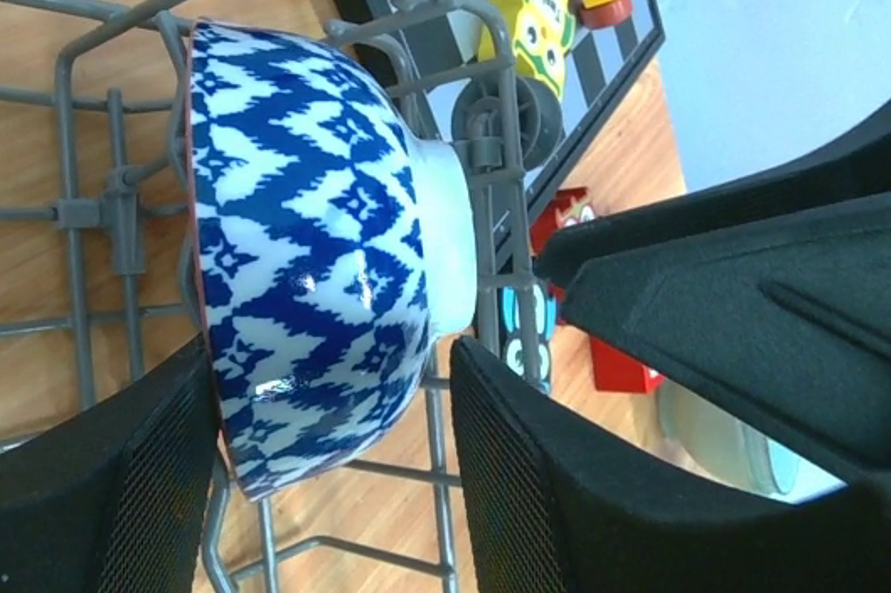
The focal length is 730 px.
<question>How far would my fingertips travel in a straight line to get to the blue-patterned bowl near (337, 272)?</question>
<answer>0.024 m</answer>
